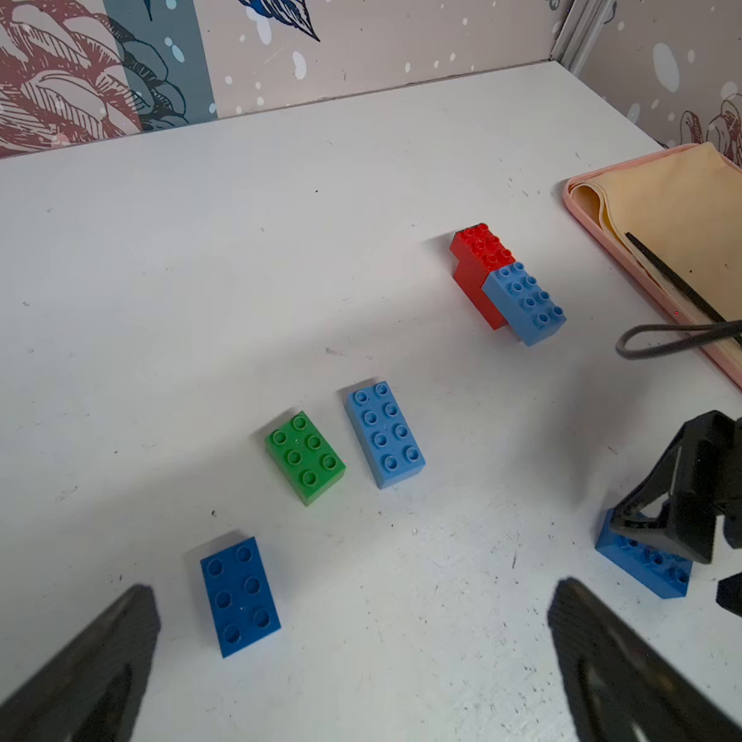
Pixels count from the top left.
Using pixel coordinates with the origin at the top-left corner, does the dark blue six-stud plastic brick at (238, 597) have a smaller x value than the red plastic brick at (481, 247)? yes
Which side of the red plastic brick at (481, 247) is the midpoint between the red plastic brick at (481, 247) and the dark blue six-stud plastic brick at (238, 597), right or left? left
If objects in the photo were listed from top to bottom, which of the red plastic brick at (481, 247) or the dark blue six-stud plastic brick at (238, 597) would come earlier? the red plastic brick
